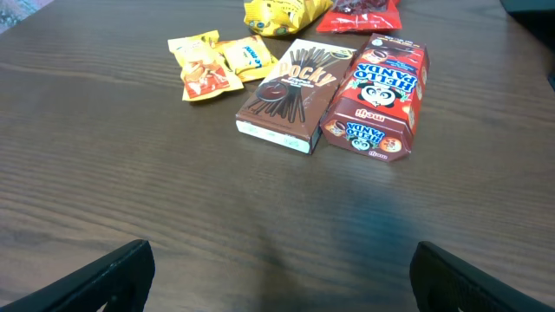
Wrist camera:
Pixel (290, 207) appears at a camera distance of 9.2 in.
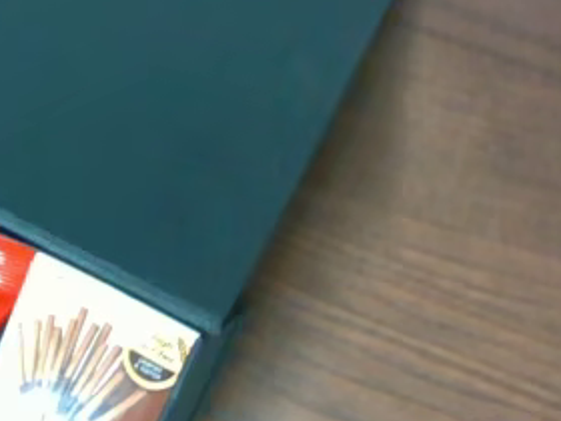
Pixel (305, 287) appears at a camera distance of 10.5 in.
